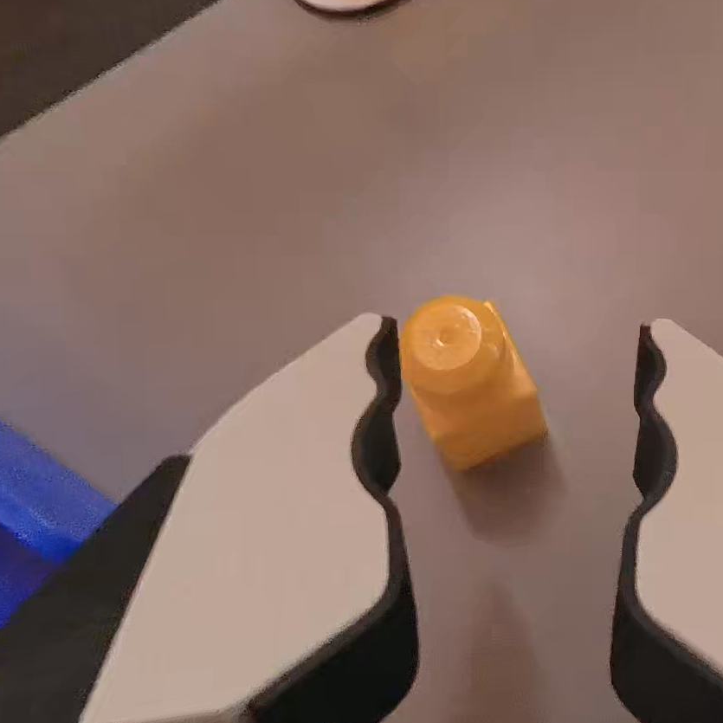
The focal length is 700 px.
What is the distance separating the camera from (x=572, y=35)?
0.856ft

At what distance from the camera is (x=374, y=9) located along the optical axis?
0.966ft

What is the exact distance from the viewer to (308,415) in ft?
0.334

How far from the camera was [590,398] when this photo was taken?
20.8 cm

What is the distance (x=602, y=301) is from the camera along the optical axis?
218mm

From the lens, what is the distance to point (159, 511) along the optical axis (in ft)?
0.294

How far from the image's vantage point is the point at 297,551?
0.080 metres

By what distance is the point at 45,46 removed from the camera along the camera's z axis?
0.336m

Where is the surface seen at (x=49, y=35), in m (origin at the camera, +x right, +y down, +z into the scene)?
(-0.123, -0.137, 0.338)

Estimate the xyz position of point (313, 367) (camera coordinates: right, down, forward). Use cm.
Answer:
(-0.5, 0.1, 11.3)

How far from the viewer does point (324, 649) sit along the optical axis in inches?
2.70
